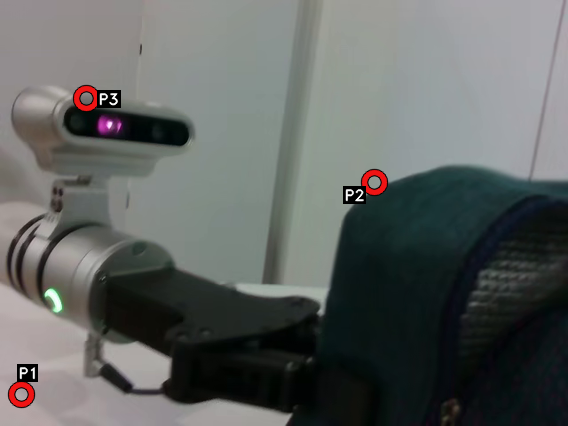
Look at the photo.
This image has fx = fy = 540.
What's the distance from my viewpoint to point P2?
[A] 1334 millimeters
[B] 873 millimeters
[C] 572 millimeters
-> [B] 873 millimeters
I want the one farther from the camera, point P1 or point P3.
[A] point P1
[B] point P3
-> [A] point P1
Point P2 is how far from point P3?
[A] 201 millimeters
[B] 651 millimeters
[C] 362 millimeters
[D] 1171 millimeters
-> [B] 651 millimeters
